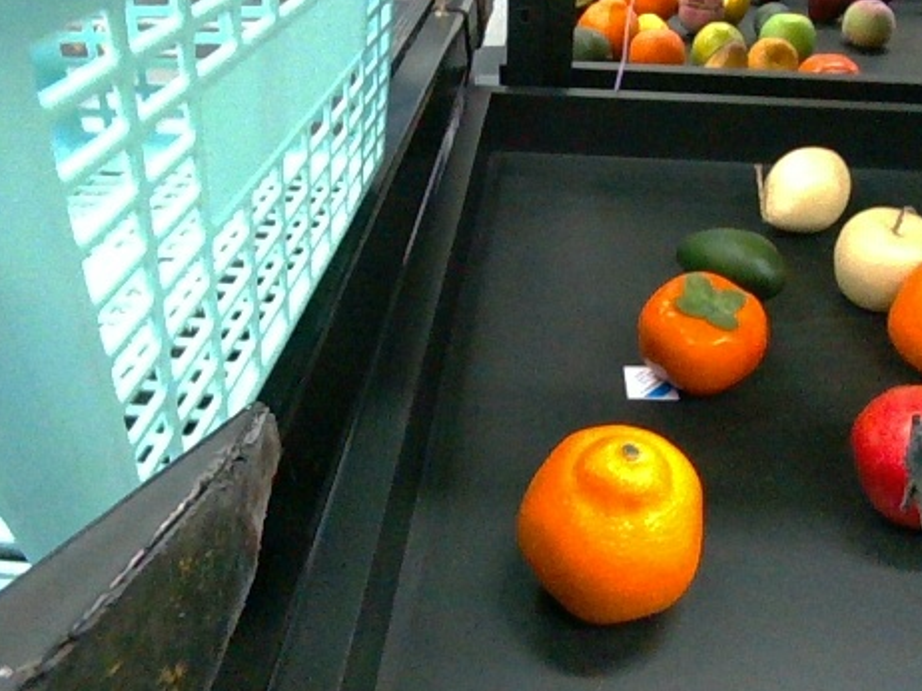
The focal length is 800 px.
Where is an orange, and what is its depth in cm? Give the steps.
Pixel: (611, 518)
Opposite edges: (610, 424), (610, 624)
Size in the image = 624 - 424 = 200 px
Physical size ≈ 9.9 cm
Distance from the camera = focal length * physical size / size in the image = 800 * 9.9 / 200 = 39.6 cm
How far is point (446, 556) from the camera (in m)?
0.448
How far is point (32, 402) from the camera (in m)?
0.165
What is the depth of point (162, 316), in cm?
22.8
